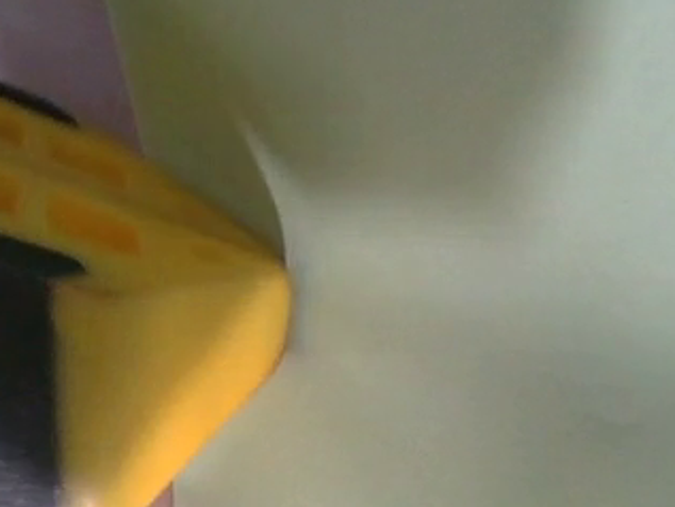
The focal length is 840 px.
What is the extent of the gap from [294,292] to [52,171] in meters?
0.033

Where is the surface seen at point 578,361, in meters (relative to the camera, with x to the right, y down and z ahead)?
(0.025, 0.011, 0.087)

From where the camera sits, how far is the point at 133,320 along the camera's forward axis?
7.9 cm

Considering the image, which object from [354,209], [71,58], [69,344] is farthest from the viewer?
[71,58]

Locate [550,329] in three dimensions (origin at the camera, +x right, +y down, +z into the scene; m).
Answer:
(0.023, 0.008, 0.089)

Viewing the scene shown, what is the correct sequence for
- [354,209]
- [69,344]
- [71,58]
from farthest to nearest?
[71,58]
[354,209]
[69,344]

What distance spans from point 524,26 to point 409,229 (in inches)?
1.00

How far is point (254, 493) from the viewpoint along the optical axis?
123mm

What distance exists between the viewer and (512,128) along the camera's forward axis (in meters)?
0.087

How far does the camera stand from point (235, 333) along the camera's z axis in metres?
0.097

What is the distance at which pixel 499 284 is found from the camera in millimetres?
91

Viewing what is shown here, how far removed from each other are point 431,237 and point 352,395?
0.081ft

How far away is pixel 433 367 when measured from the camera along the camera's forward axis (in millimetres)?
99

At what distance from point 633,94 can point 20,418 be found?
0.212 ft

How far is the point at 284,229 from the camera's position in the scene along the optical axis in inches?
4.30

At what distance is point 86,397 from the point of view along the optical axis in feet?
0.261

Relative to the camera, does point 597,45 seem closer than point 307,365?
Yes

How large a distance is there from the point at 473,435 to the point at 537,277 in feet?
0.070

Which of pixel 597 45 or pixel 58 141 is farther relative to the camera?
pixel 58 141

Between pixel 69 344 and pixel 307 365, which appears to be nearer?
pixel 69 344

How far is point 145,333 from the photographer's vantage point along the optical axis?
0.081 metres

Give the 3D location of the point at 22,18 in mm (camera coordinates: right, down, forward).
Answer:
(-49, -36, 135)
